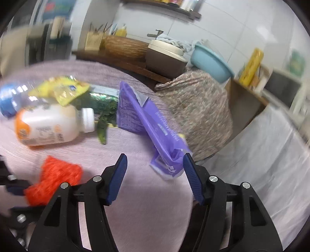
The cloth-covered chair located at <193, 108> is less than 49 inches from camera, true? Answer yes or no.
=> yes
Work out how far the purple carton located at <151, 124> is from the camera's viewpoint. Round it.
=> around 6 inches
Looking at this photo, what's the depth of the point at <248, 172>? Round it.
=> around 14 inches
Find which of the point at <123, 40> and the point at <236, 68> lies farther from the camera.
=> the point at <236, 68>
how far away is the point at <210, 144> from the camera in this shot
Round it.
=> around 31 inches
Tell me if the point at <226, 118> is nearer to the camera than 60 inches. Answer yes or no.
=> yes
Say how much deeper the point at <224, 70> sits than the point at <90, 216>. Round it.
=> around 21 inches
